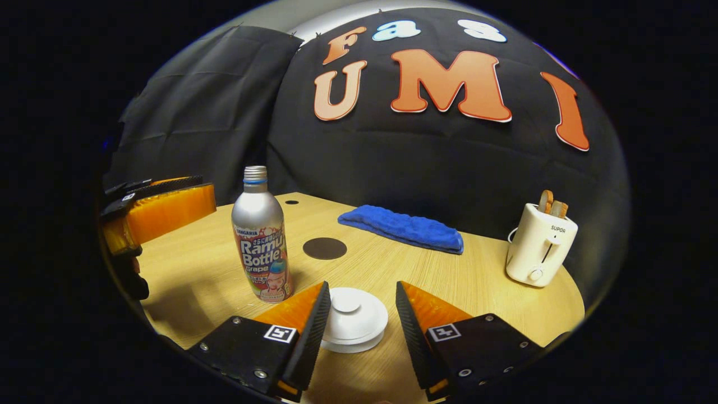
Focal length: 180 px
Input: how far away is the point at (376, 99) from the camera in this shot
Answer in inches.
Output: 20.6
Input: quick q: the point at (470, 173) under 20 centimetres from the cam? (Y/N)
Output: N
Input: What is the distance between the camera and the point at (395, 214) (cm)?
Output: 57.3
